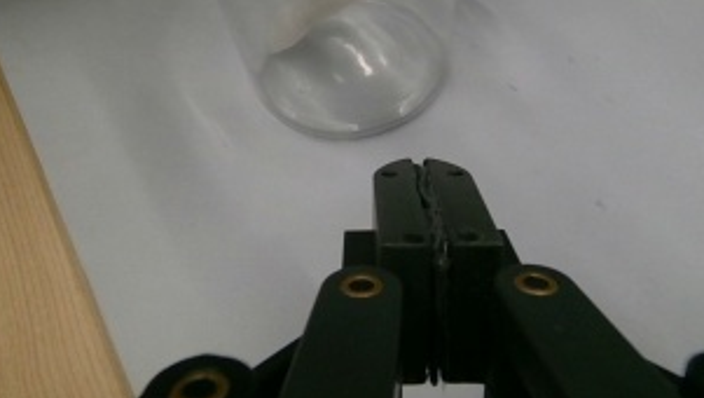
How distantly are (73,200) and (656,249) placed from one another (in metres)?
0.192

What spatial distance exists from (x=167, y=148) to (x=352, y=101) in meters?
0.071

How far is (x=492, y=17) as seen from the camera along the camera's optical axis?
0.204m

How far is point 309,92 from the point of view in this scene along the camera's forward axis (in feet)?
0.548

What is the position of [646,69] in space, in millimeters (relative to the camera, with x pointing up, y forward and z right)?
(49, 184, 112)

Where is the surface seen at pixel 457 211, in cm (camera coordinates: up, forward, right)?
(-0.2, 8.5, 1.8)

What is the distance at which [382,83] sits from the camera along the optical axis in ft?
0.535

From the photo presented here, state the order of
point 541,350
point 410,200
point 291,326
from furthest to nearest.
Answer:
point 291,326 > point 410,200 > point 541,350

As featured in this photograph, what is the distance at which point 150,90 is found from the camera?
7.95 inches

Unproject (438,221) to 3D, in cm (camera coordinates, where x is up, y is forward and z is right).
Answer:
(-0.4, 8.5, 1.4)

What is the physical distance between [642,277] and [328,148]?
108 mm

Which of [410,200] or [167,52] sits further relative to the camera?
[167,52]

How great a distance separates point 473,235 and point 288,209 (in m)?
0.101

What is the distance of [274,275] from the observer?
16.1cm

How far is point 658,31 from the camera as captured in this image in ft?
0.630

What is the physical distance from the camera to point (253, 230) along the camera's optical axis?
0.169 m

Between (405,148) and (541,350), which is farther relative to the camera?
(405,148)

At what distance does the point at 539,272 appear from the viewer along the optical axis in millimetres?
71

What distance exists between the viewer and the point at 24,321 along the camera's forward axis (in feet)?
0.534

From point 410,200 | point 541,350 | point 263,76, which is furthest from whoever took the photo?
point 263,76

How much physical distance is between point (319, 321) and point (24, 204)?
16.3cm

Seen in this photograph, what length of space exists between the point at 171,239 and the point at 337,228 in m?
0.055

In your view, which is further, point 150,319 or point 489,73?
point 489,73
